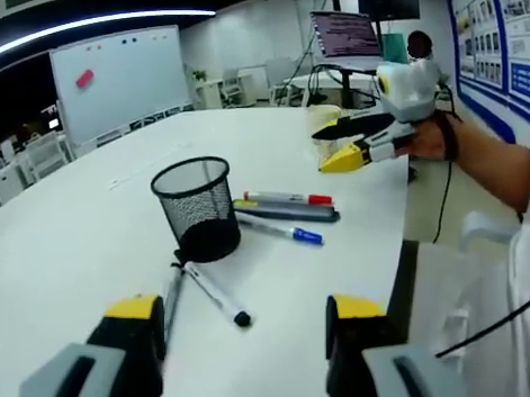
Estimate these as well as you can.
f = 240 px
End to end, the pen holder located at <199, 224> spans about 12.6 centimetres.
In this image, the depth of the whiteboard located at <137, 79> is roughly 125.6 centimetres.
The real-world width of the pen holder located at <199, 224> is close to 7.1 centimetres.
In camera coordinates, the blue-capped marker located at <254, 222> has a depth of 30.2 centimetres.
